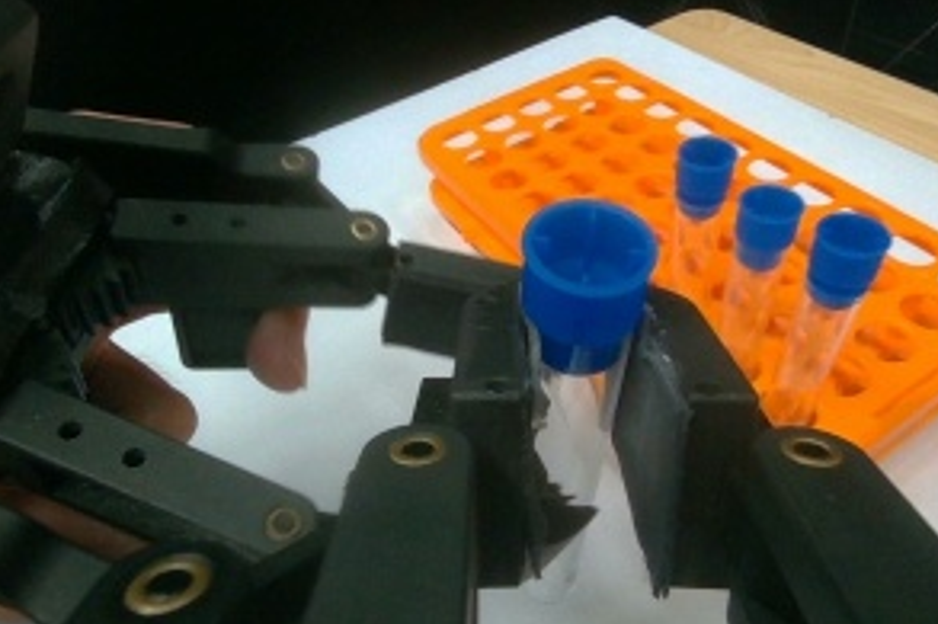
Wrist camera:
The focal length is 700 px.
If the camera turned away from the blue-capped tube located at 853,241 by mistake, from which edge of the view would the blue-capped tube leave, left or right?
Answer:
right
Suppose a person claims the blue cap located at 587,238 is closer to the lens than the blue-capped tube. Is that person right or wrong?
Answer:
right
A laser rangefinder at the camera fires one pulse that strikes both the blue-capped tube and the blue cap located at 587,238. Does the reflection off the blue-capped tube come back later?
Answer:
yes
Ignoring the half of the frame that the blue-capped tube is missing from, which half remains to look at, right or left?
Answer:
right
